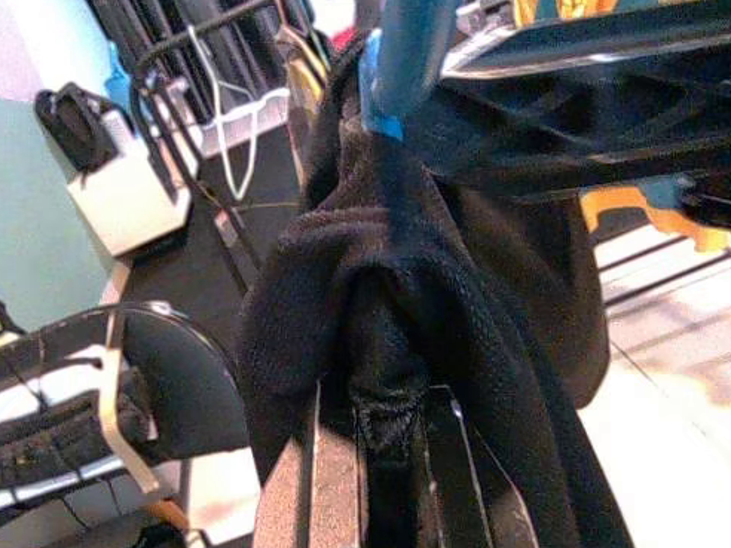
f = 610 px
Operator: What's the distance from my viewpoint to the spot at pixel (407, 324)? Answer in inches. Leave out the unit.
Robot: 3
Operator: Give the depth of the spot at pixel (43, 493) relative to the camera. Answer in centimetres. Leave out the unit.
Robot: 58
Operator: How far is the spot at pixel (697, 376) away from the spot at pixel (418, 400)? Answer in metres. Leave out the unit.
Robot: 1.23
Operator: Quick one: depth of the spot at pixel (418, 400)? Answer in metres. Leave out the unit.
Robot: 0.08
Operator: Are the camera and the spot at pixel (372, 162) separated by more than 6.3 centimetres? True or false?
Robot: true
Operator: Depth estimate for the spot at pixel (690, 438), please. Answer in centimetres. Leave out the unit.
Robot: 104
